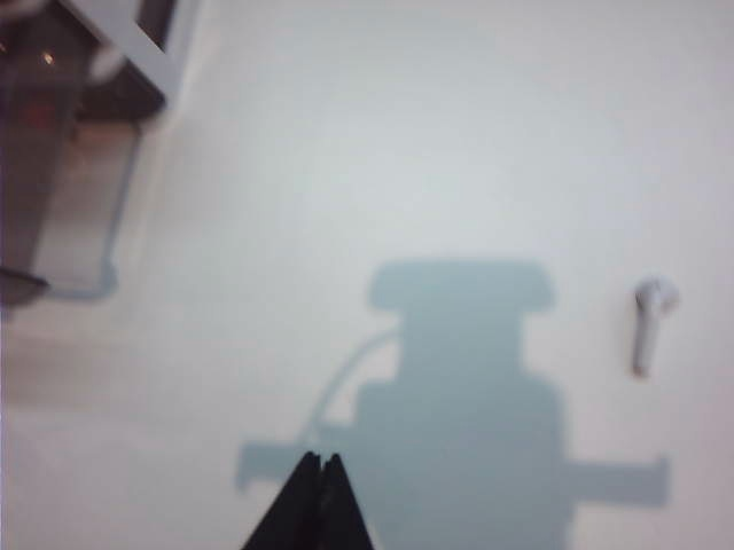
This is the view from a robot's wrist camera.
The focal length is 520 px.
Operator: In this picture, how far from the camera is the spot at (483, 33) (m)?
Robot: It's 0.289 m away.
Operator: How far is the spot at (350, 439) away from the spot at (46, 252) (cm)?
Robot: Around 20.9 cm, point to point.
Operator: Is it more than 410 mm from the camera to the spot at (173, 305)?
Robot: No
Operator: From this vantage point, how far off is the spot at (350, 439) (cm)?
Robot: It's roughly 24.7 cm from the lens.
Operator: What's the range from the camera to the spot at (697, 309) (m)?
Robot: It's 0.233 m away.
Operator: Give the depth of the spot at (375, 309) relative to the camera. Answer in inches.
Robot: Roughly 10.2 in from the viewpoint.
